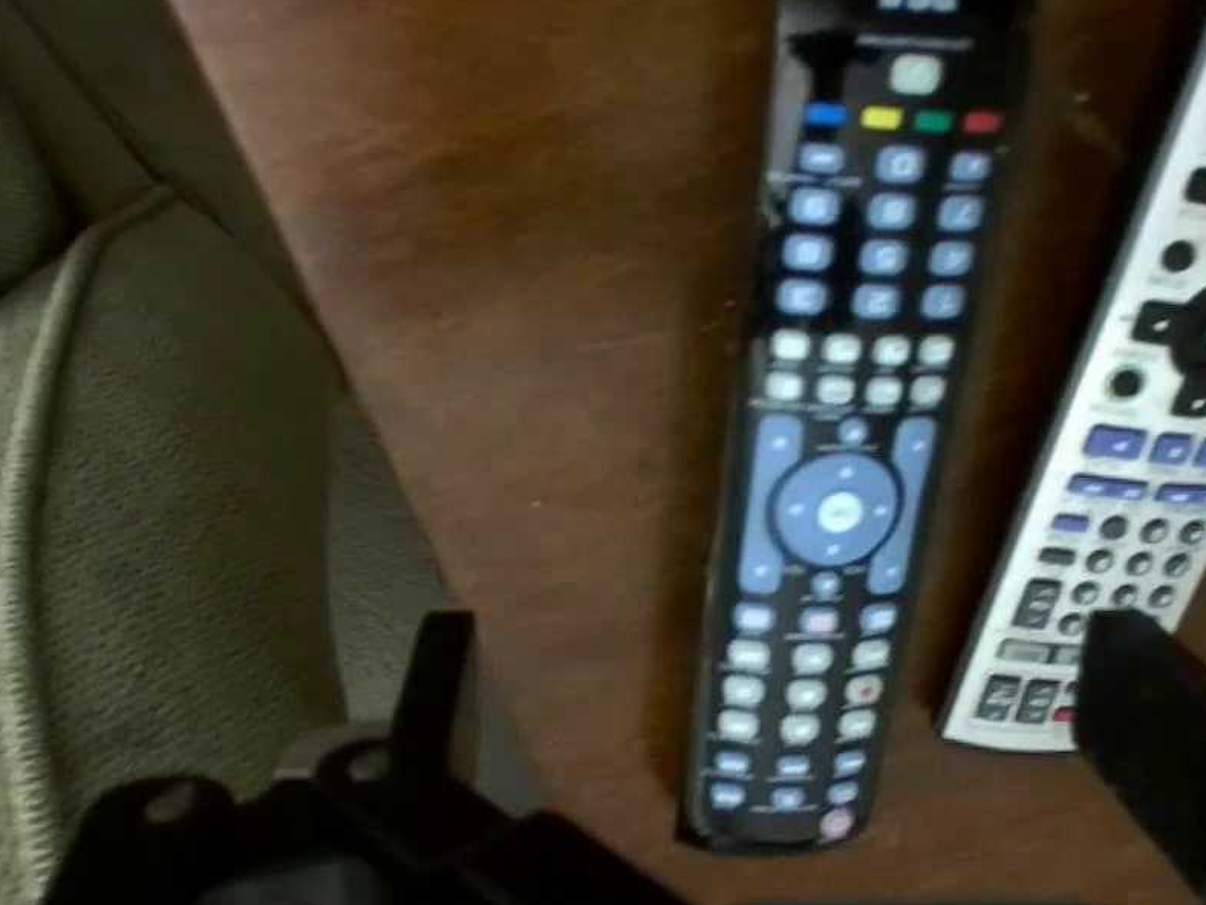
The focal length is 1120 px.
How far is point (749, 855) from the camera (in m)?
0.287
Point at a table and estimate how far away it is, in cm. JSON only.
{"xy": [551, 406], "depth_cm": 24.9}
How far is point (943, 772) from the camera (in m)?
0.307
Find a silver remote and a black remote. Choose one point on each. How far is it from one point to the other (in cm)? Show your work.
Silver remote: pixel (1186, 406), depth ≈ 24.9 cm
Black remote: pixel (853, 406), depth ≈ 23.2 cm
Gap across the image ≈ 7.8 cm
Depth gap = 24.9 − 23.2 = 1.7 cm
Total distance = √(gap across the image² + depth gap²) = √(7.8² + 1.7²) = 8.0 cm
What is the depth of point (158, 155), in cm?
57.5
